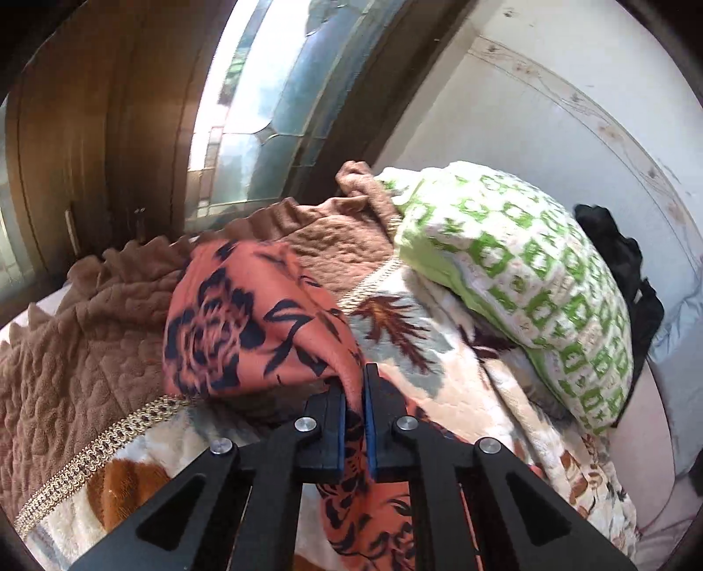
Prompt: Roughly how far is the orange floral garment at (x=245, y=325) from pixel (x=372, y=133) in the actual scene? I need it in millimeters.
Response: 797 millimeters

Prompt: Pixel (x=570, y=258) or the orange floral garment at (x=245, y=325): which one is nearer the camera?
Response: The orange floral garment at (x=245, y=325)

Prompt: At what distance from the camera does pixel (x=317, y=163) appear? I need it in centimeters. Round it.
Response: 68 centimeters

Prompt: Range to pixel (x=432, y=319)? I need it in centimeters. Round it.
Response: 31 centimeters

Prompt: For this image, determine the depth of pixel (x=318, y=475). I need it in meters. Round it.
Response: 0.06 meters

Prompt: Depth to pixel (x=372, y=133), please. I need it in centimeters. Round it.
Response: 70 centimeters

